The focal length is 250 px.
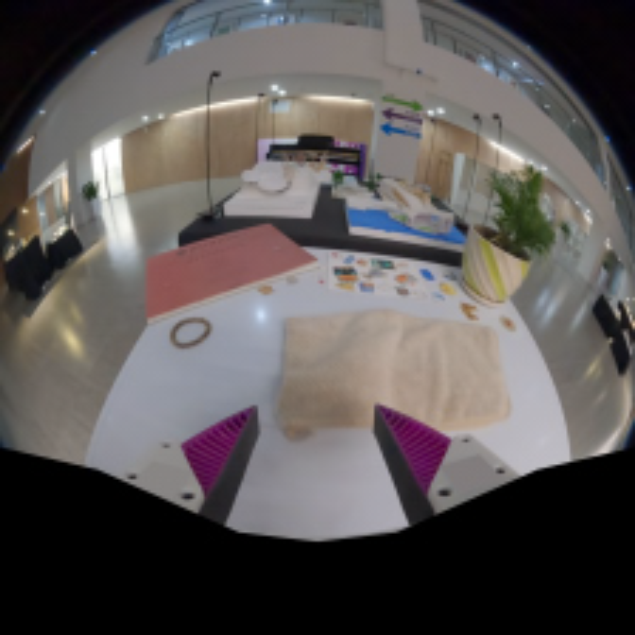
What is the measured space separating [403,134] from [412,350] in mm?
3563

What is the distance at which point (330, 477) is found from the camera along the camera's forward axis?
230mm

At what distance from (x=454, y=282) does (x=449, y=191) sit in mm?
6099

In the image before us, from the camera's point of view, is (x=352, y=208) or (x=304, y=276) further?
(x=352, y=208)

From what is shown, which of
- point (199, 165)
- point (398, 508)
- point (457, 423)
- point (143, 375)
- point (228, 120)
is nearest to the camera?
point (398, 508)

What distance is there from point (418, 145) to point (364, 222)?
308.6 cm

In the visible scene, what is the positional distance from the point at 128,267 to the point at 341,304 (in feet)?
8.703

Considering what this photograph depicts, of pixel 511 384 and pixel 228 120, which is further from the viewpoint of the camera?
pixel 228 120

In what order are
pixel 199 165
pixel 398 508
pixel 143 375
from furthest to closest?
1. pixel 199 165
2. pixel 143 375
3. pixel 398 508

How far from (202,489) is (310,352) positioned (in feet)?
0.896

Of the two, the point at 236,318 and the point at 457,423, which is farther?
the point at 236,318

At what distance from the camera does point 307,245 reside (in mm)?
731

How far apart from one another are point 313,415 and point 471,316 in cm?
40.4

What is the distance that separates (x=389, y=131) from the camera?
2600 millimetres

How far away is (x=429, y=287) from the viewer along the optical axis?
517 millimetres

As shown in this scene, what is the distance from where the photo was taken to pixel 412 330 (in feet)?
1.262

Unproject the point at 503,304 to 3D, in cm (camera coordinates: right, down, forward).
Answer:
(47.5, -3.0, 50.3)

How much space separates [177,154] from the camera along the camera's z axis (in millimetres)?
4404

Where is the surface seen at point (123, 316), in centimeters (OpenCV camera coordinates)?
(-154.8, -0.3, 151.6)

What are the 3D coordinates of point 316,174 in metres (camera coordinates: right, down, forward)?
(-0.010, -0.818, 1.264)

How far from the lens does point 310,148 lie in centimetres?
311.5

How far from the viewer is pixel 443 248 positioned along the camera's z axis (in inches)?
27.91

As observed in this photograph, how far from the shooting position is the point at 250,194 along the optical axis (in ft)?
2.825
